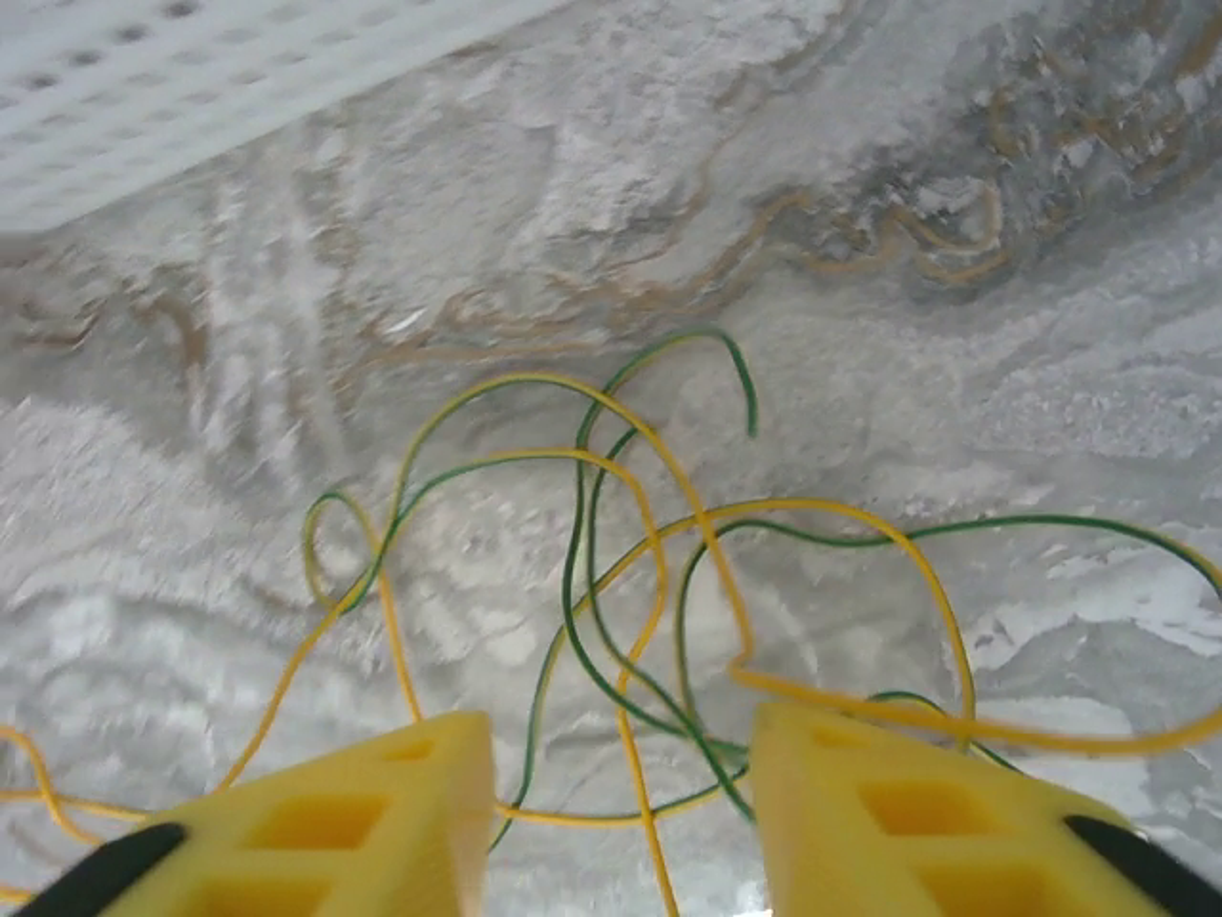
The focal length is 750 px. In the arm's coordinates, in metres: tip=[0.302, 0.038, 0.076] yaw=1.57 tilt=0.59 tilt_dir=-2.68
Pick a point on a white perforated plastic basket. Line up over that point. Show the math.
White perforated plastic basket: pixel (125, 94)
Spot straight below the gripper: (709, 654)
Offset right in the picture: about -0.099 m
Offset up in the picture: about 0.110 m
Picture right, in the arm's axes = (cos(yaw), sin(yaw)) = (cos(1.57), sin(1.57)) = (0.001, 1.000)
Picture up, in the arm's axes = (-sin(yaw), cos(yaw)) = (-1.000, 0.001)
Move = offset right * picture right + offset up * picture up = -0.099 * (0.001, 1.000) + 0.110 * (-1.000, 0.001) = (-0.110, -0.099) m
Goal = tip + move = (0.302, 0.038) + (-0.110, -0.099) = (0.192, -0.061) m
Length of the move = sqrt((-0.110)^2 + (-0.099)^2) = 0.148 m
Lined up before the move (within 0.02 m)? 0.148 >= 0.02, so no
